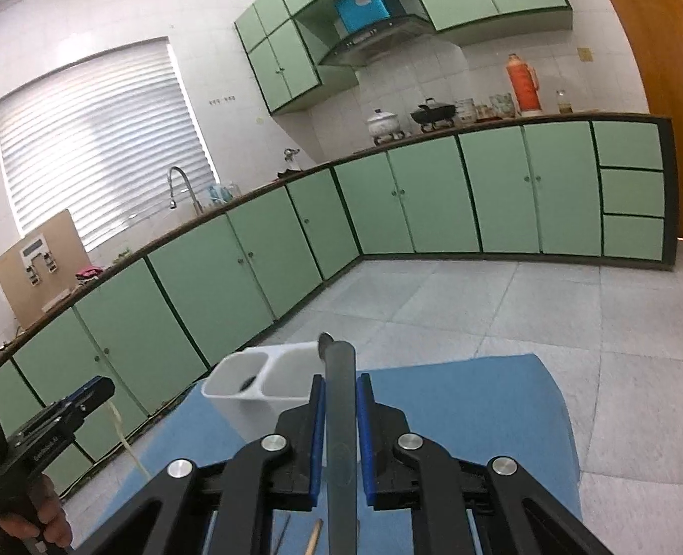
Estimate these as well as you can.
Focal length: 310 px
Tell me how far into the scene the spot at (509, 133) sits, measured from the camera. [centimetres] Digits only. 124.0
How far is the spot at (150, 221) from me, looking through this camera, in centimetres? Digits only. 171.1
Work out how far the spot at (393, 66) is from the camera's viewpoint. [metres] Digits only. 1.904
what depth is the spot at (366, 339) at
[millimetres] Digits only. 1404
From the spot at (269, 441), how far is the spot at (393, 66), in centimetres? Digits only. 249.4
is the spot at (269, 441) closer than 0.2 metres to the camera yep
